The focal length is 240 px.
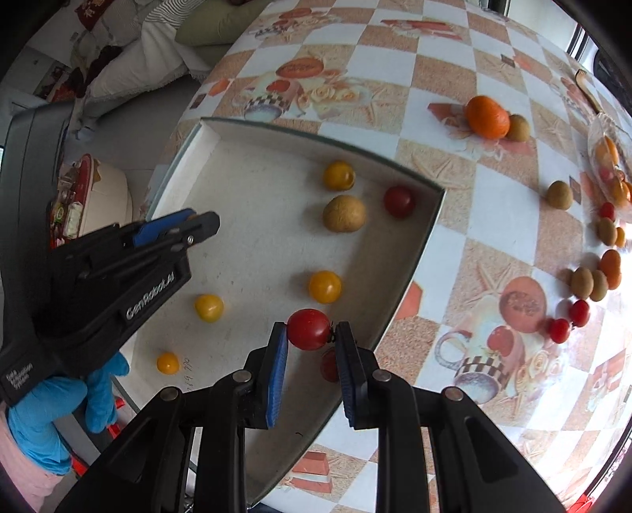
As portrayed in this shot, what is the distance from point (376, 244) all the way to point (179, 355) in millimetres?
192

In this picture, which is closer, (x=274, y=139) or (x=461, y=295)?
(x=461, y=295)

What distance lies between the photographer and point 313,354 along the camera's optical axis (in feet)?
0.526

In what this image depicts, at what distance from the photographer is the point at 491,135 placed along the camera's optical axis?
0.126 m

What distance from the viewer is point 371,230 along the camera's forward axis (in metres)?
0.158

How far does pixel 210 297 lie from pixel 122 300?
9.6 cm

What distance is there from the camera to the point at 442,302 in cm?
14.5

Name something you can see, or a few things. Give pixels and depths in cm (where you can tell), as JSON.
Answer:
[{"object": "patterned tablecloth", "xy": [435, 59]}, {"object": "red cherry tomato", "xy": [308, 330], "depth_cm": 12.2}, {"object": "clear plastic dish", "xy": [606, 158]}, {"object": "brown longan", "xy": [344, 213], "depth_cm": 14.1}]

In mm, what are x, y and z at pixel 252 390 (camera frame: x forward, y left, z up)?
(74, 20, -41)

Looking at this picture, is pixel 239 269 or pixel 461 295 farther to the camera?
pixel 239 269

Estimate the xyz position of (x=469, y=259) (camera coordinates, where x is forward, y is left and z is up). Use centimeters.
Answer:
(14.2, -11.0, 0.7)

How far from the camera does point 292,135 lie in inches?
5.91

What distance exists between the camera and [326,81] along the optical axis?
0.180 metres

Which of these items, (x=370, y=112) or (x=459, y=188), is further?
(x=370, y=112)

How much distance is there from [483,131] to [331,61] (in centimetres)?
16.4

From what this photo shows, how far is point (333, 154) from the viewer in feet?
0.495

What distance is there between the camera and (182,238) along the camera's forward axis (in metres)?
0.130

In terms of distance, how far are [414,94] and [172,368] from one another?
32.3 centimetres
